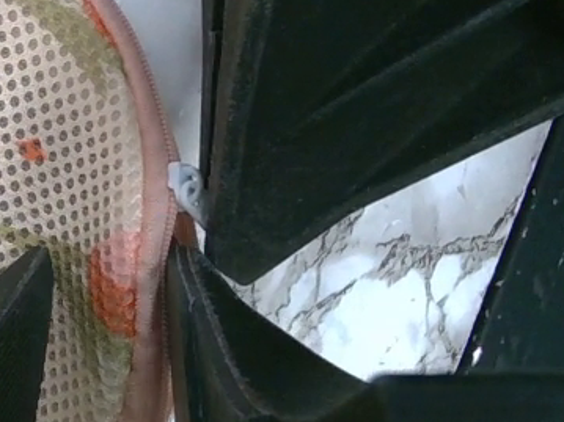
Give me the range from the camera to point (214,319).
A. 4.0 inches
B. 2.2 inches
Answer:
A. 4.0 inches
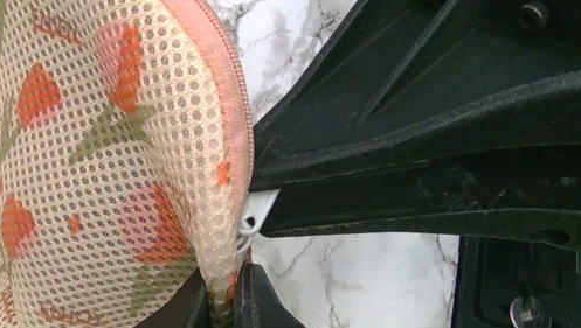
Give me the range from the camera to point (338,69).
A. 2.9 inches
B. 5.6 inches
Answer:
B. 5.6 inches
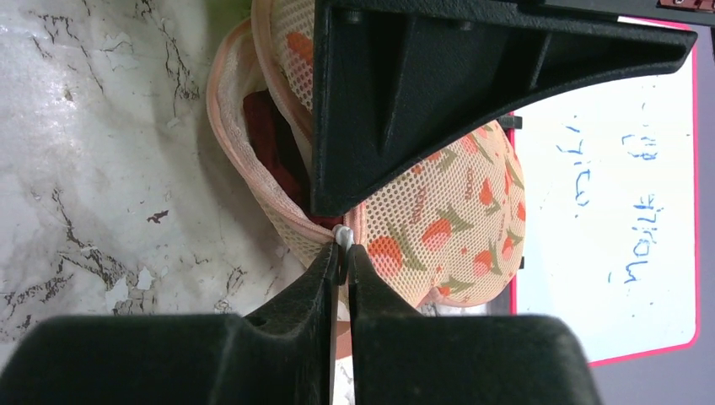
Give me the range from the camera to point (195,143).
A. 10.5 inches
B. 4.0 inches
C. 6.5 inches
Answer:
C. 6.5 inches
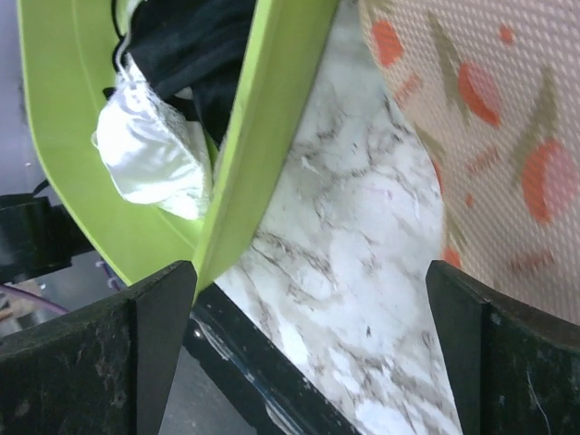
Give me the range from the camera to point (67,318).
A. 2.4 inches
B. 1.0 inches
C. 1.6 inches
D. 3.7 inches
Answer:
D. 3.7 inches
